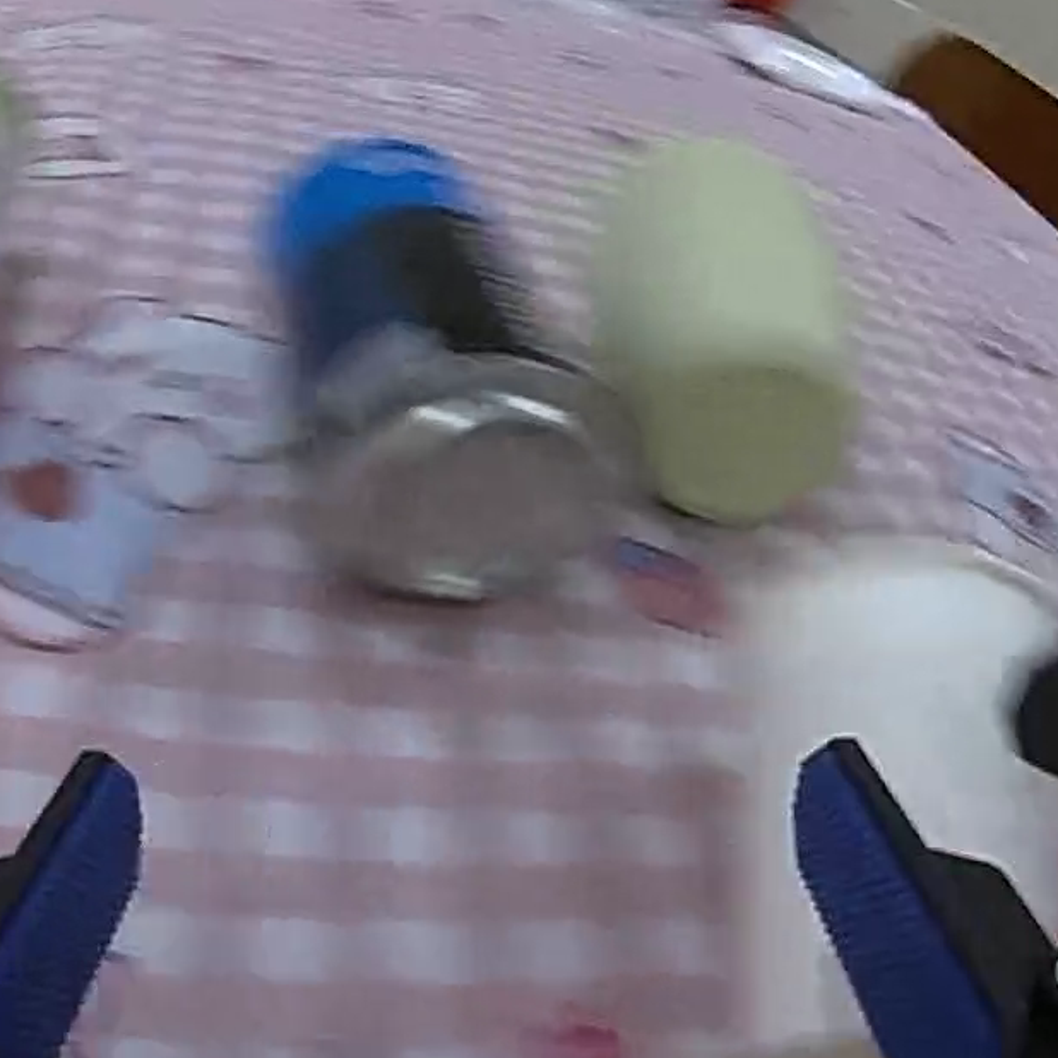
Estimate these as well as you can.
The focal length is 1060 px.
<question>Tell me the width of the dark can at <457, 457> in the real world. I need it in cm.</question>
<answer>~5 cm.</answer>
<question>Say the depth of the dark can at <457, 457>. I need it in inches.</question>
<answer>~8 in.</answer>
